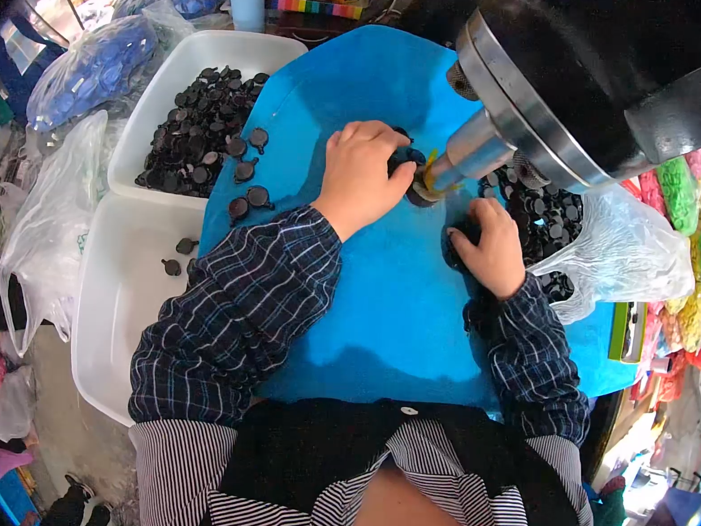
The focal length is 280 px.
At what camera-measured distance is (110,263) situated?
1.107 ft

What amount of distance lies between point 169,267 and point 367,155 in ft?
1.077

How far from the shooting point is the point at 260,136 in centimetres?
30.9

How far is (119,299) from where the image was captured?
33.8cm

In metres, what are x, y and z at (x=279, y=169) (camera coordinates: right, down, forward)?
(-0.087, -0.114, 0.313)

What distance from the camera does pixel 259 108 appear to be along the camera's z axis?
0.317m

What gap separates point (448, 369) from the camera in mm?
308

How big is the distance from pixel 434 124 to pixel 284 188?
0.221 meters

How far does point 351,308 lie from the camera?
300mm

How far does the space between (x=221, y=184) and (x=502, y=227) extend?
13.27 inches

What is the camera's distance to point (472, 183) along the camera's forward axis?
0.369m

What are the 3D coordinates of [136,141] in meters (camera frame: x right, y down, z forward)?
(-0.343, -0.196, 0.308)

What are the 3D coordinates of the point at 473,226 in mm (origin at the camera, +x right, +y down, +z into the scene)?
(150, -45, 310)

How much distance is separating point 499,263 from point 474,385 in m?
0.163

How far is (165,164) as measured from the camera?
1.103 feet

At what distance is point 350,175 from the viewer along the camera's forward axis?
25.2cm
